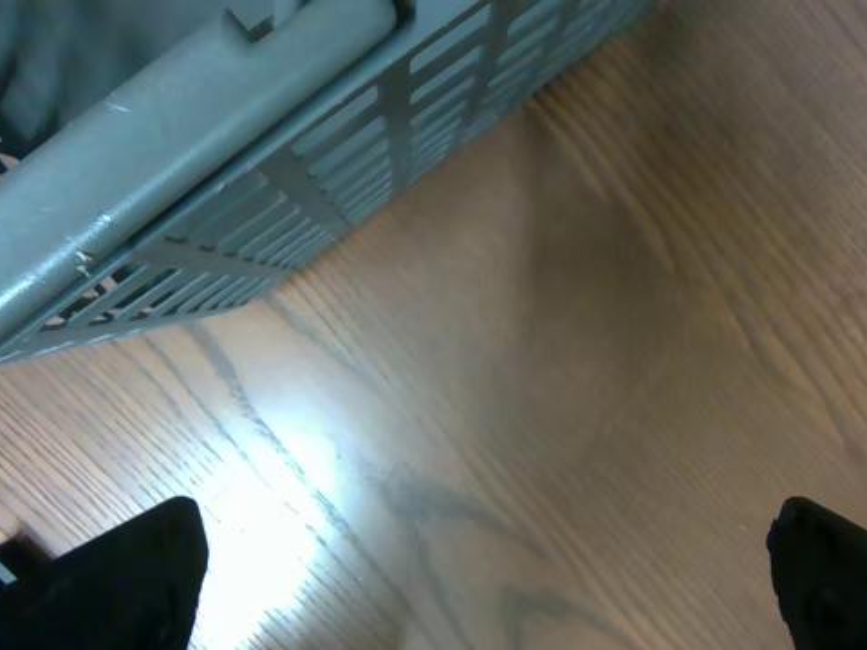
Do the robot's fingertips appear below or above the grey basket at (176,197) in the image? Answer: Below
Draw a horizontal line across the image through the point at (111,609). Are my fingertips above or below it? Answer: Above
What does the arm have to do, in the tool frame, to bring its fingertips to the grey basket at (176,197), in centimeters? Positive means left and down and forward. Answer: 4.2, -5.2, 1.1
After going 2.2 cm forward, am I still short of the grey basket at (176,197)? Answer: No
